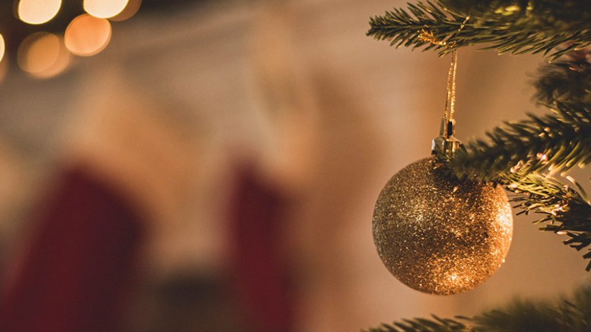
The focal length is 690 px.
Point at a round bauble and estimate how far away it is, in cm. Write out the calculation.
Position in the image: (440, 229)
Edge pixels: (375, 205), (507, 253)
Size in pixels = √((507 - 375)² + (253 - 205)²) = 140 px
Real size ≈ 6.0 cm
Distance = focal length × real size / size in pixels = 690 × 6.0 / 140 = 29.6 cm
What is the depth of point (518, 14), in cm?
23.9
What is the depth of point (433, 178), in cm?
29.4
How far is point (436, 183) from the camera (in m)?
0.292
